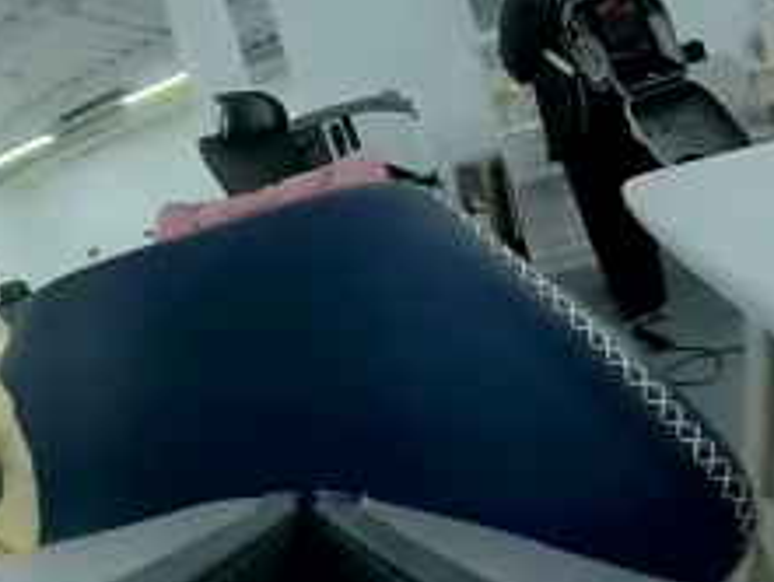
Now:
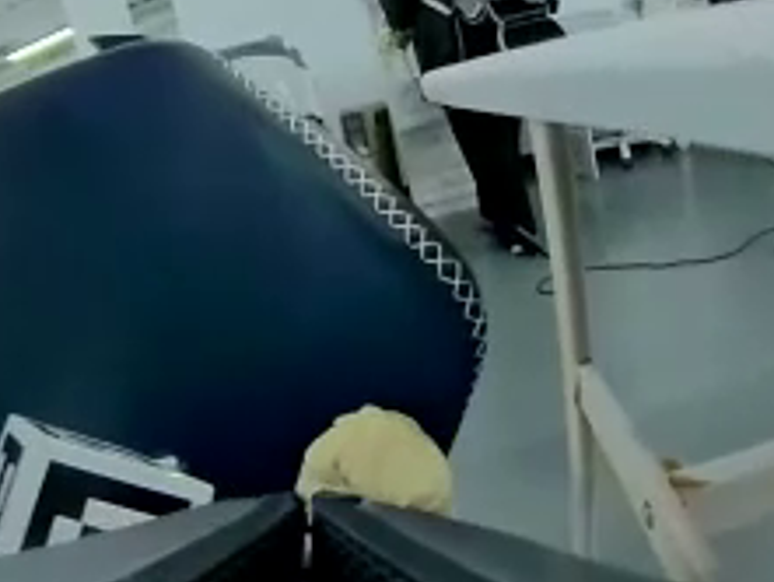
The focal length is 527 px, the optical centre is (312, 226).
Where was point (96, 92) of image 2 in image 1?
[316, 246]
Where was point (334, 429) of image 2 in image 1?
out of view
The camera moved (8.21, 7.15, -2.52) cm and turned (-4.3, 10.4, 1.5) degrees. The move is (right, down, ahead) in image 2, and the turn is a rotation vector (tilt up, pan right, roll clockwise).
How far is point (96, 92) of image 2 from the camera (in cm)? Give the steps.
In image 1: (316, 246)
Lens distortion: too large to triangulate
Estimated depth ≈ 30.2 cm
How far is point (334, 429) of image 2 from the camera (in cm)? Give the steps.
In image 1: out of view, so can't triangulate
Estimated depth ≈ 25.0 cm
